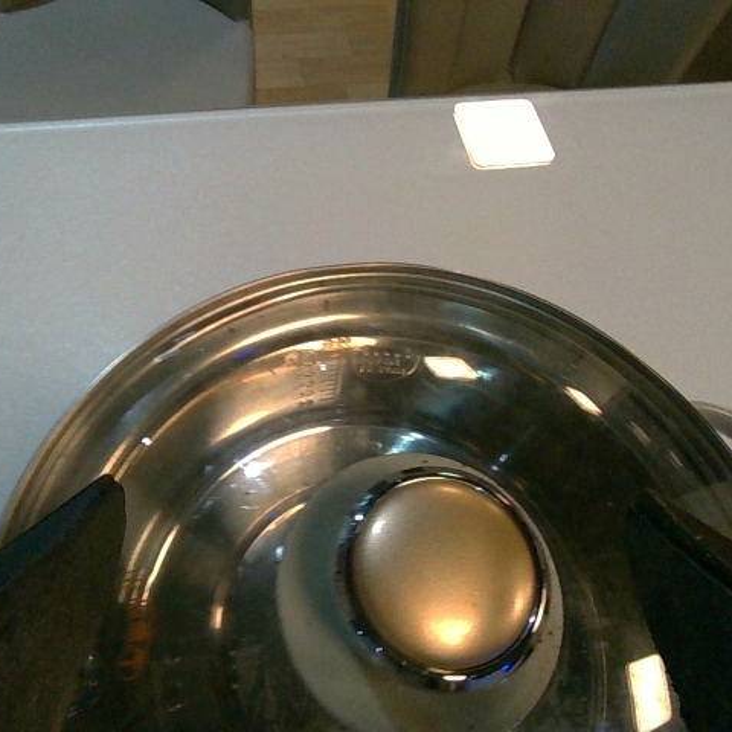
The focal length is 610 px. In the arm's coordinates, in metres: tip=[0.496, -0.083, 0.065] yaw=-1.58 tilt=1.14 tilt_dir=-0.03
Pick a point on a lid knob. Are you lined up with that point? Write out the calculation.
Lid knob: at (444, 572)
Spot straight below the gripper: (351, 564)
Gap right in the picture ≈ 0.019 m
Gap up in the picture ≈ -0.001 m
Picture right, in the arm's axes = (cos(yaw), sin(yaw)) = (cos(-1.58), sin(-1.58)) = (-0.009, -1.000)
Picture up, in the arm's axes = (-sin(yaw), cos(yaw)) = (1.000, -0.009)
Move = gap right × picture right + gap up × picture up = 0.019 × (-0.009, -1.000) + (-0.001) × (1.000, -0.009) = (-0.001, -0.019) m
Target = tip + move = (0.496, -0.083) + (-0.001, -0.019) = (0.495, -0.102) m
Length of the move = √((-0.001)² + (-0.019)²) = 0.019 m
Lined up (within 0.02 m)? 0.019 < 0.02, so yes
